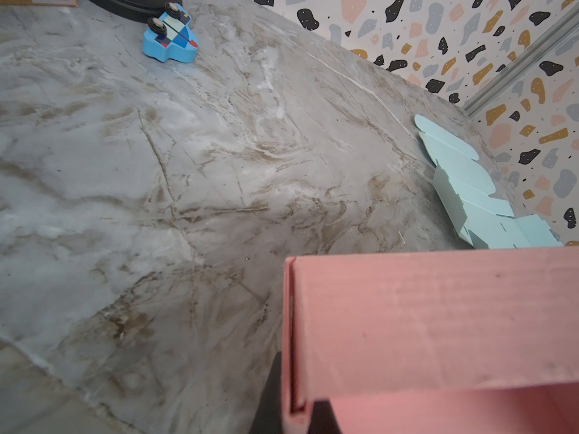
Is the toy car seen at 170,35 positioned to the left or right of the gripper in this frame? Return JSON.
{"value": "left"}
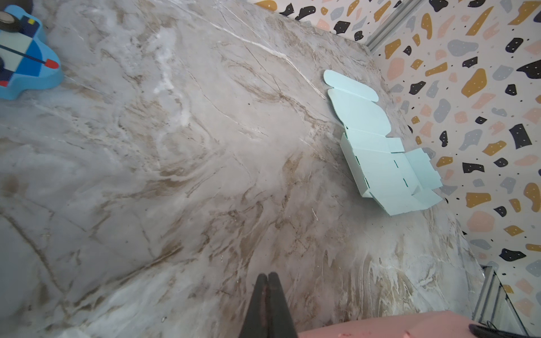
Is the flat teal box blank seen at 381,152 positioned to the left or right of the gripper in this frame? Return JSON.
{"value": "right"}
